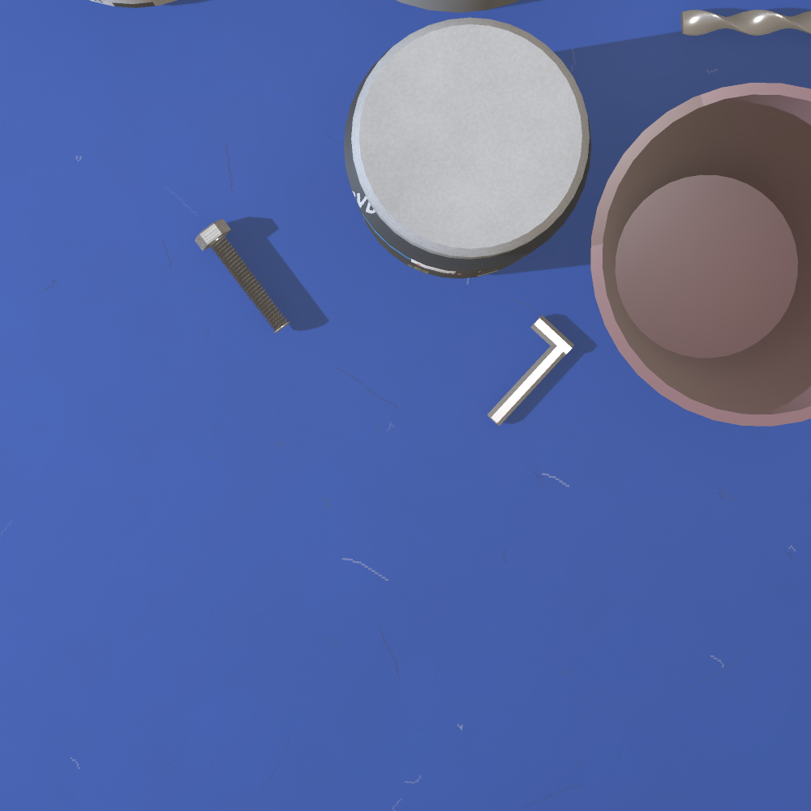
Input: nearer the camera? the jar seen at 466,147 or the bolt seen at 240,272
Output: The jar.
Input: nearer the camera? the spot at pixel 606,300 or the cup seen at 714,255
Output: The spot at pixel 606,300.
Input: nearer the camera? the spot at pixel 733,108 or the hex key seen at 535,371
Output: The spot at pixel 733,108.
